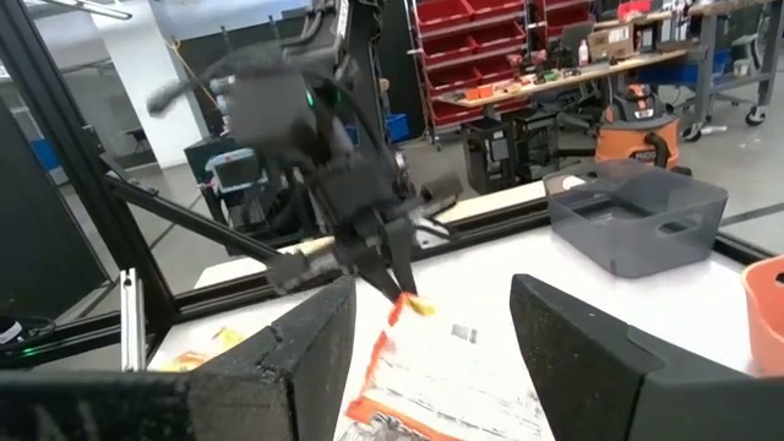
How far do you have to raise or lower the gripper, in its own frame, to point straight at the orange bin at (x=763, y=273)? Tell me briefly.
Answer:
The gripper should go 92 millimeters down.
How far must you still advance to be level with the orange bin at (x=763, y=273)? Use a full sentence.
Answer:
Along where the gripper points, the separation between its tips and the orange bin at (x=763, y=273) is 185 millimeters.
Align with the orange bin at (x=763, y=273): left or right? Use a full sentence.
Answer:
Relative to my fingers, the orange bin at (x=763, y=273) is on my right.
